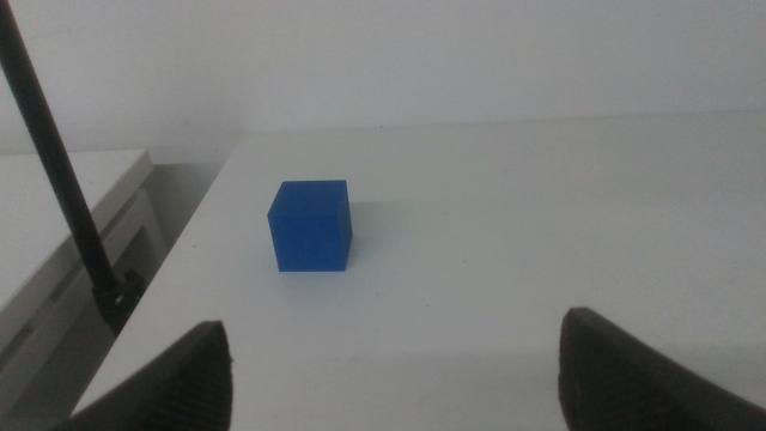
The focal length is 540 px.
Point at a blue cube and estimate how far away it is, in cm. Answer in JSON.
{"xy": [309, 225], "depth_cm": 36.9}
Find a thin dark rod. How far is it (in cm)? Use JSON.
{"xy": [60, 180], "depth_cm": 41.4}
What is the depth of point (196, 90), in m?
0.620
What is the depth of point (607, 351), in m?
0.096
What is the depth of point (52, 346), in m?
0.430
